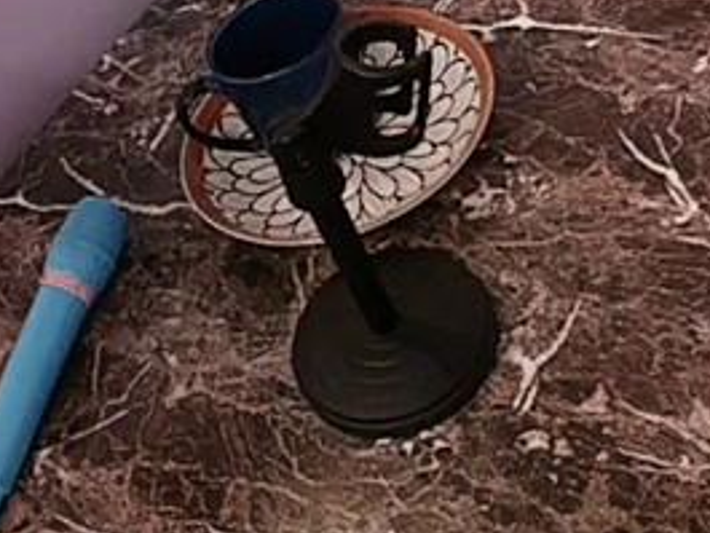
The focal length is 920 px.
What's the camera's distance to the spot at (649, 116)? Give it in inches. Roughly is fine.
21 in
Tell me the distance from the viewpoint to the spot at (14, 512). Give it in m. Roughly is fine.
0.50 m
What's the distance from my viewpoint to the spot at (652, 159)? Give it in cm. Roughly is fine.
51 cm
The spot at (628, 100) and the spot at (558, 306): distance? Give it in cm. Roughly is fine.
16 cm
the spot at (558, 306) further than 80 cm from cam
nope
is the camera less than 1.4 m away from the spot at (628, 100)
yep
